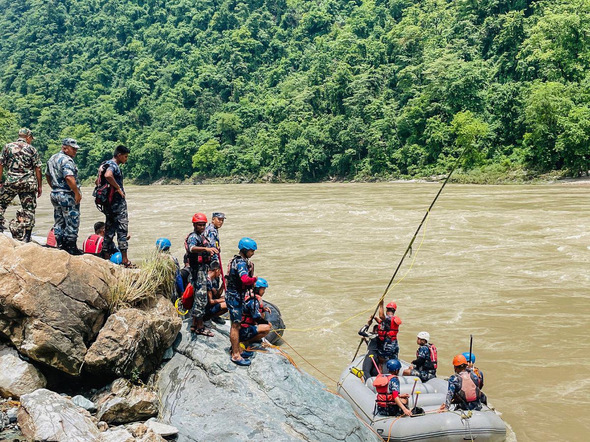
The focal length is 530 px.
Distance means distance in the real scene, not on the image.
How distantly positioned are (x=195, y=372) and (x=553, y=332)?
8343mm

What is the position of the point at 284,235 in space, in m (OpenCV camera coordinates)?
(-0.44, 0.66, 23.27)

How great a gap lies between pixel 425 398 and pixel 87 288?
4.73 metres

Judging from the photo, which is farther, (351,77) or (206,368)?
(351,77)

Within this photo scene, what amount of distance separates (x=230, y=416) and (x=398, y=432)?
2.49 meters

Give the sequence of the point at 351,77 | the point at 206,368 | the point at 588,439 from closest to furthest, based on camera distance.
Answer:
the point at 206,368 → the point at 588,439 → the point at 351,77

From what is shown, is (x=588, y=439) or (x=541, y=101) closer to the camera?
(x=588, y=439)

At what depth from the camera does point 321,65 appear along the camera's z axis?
7862 centimetres

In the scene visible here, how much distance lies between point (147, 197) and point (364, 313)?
39760 millimetres

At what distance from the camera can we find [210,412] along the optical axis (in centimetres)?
558

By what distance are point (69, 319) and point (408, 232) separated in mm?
18918

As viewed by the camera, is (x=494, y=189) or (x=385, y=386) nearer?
(x=385, y=386)

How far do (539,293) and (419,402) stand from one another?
7.87m

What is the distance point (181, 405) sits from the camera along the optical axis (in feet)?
18.7

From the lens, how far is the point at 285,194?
4584 cm

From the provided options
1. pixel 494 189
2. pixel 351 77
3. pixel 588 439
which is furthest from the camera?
pixel 351 77

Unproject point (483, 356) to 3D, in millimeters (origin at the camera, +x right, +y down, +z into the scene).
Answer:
(3589, 2588, 10078)

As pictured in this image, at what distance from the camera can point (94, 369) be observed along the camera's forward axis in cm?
564

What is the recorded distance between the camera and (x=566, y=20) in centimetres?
4734

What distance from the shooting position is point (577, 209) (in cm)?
2622

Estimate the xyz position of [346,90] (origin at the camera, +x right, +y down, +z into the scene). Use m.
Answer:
(7.04, -17.72, 71.88)

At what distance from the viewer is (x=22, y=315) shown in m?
5.49

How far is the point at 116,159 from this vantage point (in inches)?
276
